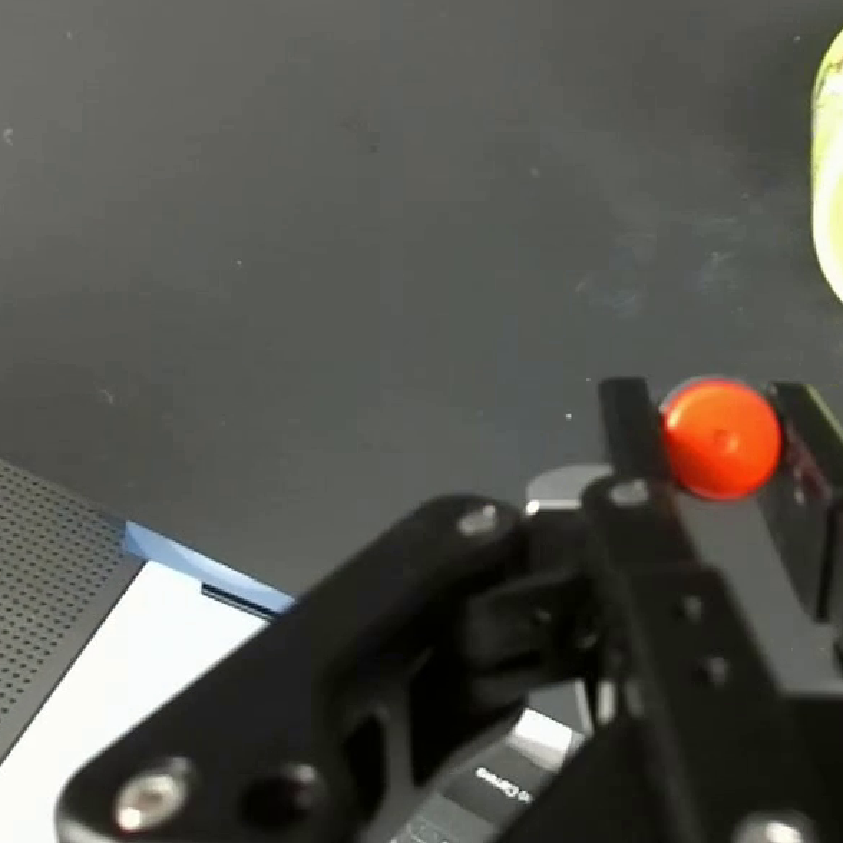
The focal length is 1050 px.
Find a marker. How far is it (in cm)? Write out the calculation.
Position in the image: (721, 443)
Opposite edges: (721, 379), (721, 501)
Apparent size = 501 - 379 = 122 px
Physical size ≈ 1.8 cm
Depth = focal length × physical size / apparent size = 1050 × 1.8 / 122 = 15.5 cm
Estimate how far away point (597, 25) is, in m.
0.380
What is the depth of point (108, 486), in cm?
57.6
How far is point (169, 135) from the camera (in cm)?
44.4
